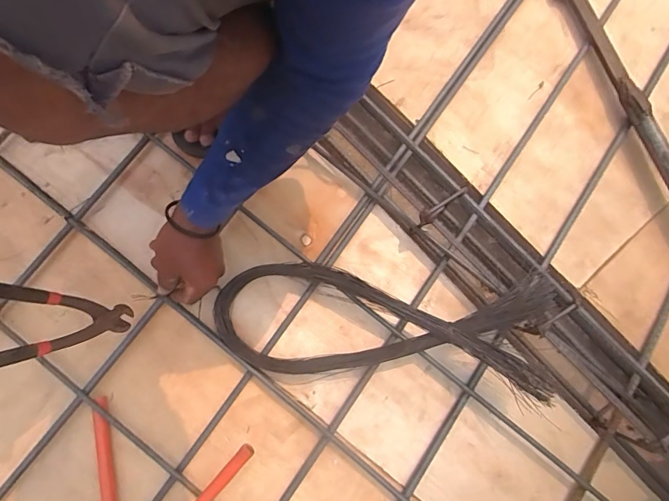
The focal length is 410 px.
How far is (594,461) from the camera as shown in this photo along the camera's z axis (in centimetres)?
48.3

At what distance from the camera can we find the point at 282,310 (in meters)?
0.545

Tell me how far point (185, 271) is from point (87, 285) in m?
0.177

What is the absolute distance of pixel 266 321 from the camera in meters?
0.542

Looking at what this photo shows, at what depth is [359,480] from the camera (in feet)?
1.628

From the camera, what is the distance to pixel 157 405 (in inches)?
20.55

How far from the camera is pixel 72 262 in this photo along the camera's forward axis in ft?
1.827

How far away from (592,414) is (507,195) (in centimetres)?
31.0

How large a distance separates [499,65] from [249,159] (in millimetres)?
415

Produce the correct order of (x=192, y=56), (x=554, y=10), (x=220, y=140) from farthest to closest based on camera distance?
(x=554, y=10) → (x=220, y=140) → (x=192, y=56)

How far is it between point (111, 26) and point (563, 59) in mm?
631

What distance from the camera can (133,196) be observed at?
1.888 ft

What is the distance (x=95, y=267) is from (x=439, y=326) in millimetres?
462

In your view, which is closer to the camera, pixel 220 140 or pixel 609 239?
pixel 220 140

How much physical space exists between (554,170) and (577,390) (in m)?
0.299

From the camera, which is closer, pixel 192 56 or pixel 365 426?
pixel 192 56

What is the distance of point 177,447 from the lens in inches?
20.01

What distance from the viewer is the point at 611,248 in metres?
0.541

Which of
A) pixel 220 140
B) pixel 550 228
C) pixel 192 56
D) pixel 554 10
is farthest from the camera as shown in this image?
pixel 554 10

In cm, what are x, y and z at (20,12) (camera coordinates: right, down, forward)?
(-11.0, -8.4, 14.4)

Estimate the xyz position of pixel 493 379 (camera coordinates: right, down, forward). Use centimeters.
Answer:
(20.0, 16.2, 51.3)

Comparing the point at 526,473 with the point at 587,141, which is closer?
the point at 526,473

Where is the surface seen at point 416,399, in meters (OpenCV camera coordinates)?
(0.104, 0.188, 0.518)
